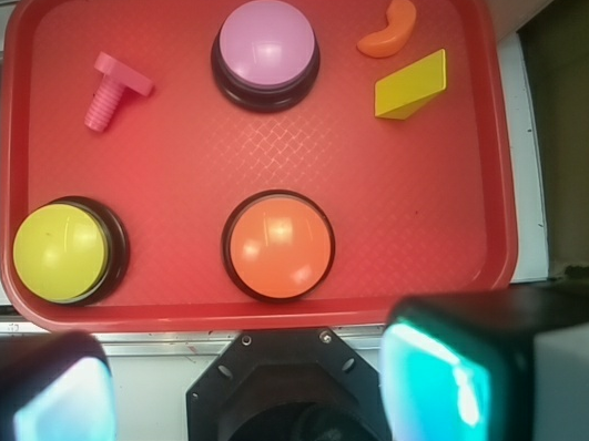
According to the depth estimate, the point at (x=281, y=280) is 259 millimeters from the camera.
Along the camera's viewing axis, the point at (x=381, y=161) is 308 millimeters out.
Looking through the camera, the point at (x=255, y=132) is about 300 millimeters away.
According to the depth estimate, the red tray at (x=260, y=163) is 298 millimeters from the camera.
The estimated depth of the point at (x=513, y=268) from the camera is 304 millimeters.
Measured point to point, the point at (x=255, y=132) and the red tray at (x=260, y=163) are 26 millimeters apart.
